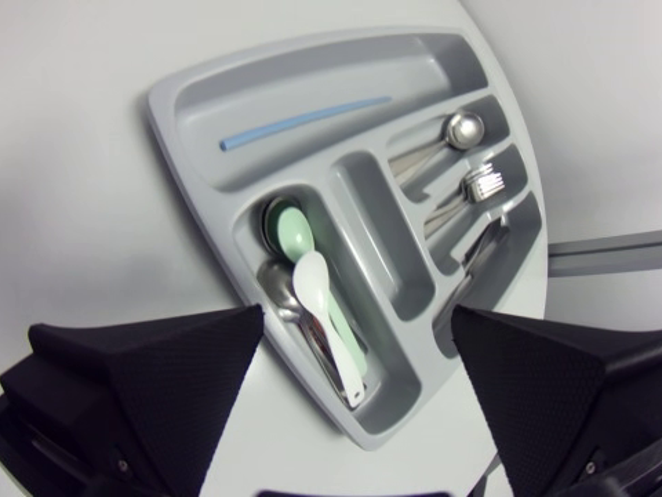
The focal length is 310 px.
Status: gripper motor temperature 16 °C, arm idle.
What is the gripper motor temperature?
The gripper motor temperature is 16 °C.

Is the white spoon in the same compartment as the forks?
No, the white spoon is in a different compartment from the forks.

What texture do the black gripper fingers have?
The black gripper fingers have a fine, bumpy textured surface.

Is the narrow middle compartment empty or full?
Empty

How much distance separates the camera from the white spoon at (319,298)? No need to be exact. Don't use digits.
One hundred ninety-six millimetres

